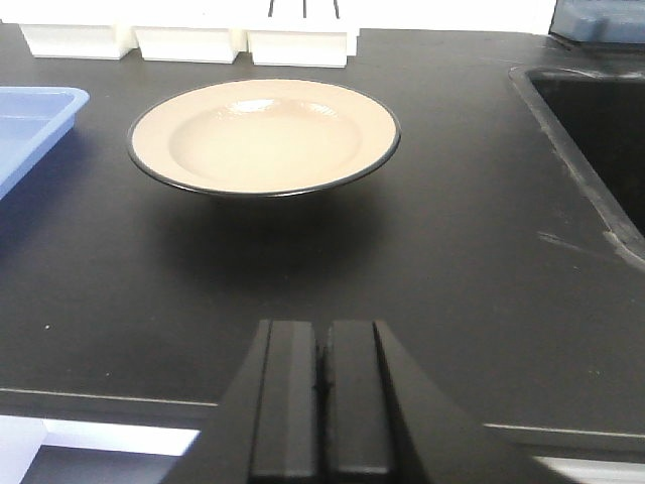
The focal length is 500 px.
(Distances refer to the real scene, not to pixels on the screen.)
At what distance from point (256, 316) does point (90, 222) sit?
0.17 metres

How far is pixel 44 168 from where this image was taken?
465 mm

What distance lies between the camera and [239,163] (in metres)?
0.42

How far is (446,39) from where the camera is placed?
0.81 metres

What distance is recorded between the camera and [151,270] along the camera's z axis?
0.36m

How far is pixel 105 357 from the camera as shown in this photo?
0.30 meters

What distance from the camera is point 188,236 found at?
38.6cm

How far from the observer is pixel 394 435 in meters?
0.08

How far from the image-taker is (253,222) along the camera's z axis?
402 mm

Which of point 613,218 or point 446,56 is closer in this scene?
point 613,218

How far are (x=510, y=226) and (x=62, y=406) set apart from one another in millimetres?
334

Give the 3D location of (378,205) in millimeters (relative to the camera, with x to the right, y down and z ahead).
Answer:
(47, -18, 423)

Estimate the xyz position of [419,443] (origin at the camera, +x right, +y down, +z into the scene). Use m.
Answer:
(0.014, 0.031, 0.072)

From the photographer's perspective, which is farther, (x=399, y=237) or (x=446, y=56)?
(x=446, y=56)

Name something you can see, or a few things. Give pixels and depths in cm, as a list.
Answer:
- sink (595, 132): 63.0 cm

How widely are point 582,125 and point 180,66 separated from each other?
21.00 inches

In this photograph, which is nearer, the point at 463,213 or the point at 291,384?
the point at 291,384

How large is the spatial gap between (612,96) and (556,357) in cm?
49.5
